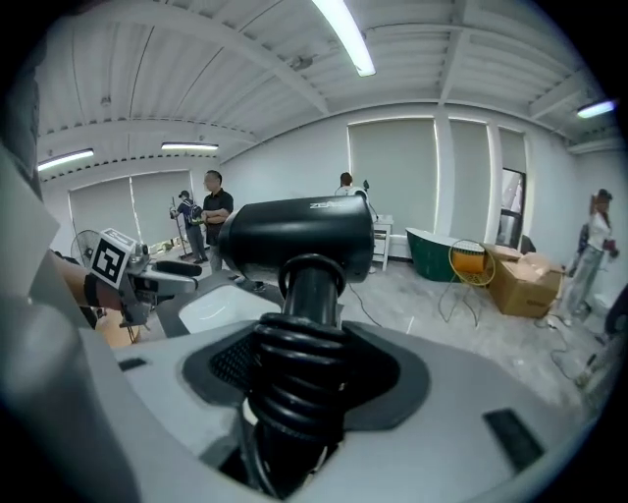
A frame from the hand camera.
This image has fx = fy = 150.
real distance pixel [403, 180] to pixel [368, 154]	2.5 ft
dist pixel [390, 295] to pixel [386, 209]	5.3 ft
further back: pixel [403, 180] or pixel [277, 148]	pixel [277, 148]
camera-to-pixel [368, 154] distance	7.4 ft
Euclidean pixel [277, 148]–pixel [255, 120]	2.7 ft
pixel [390, 295] distance to camera	5.4 ft
